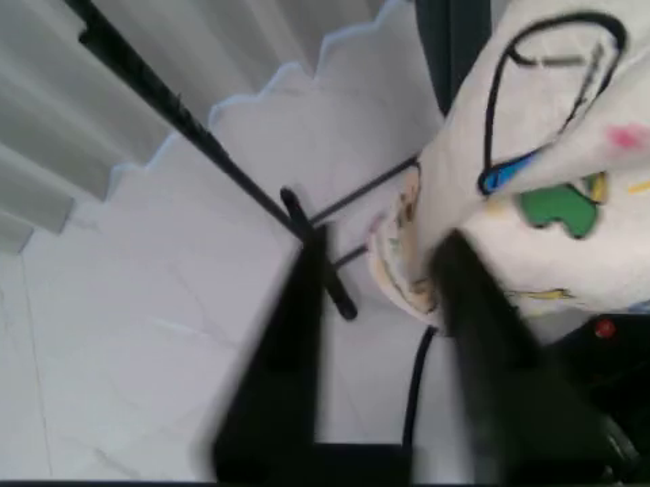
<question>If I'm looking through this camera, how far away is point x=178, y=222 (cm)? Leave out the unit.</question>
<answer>128.4</answer>
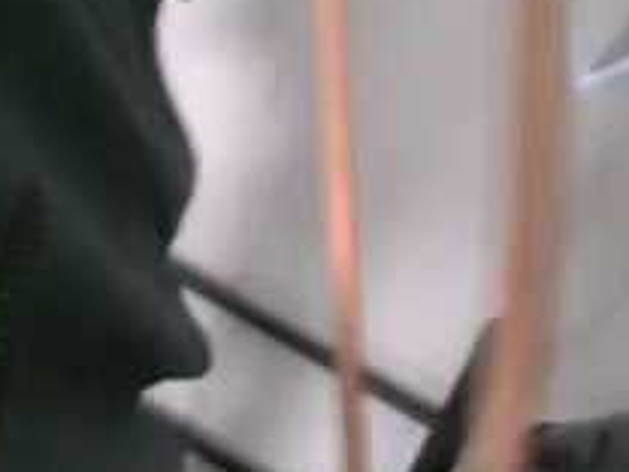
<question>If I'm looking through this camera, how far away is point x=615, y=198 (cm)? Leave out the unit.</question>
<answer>109.9</answer>
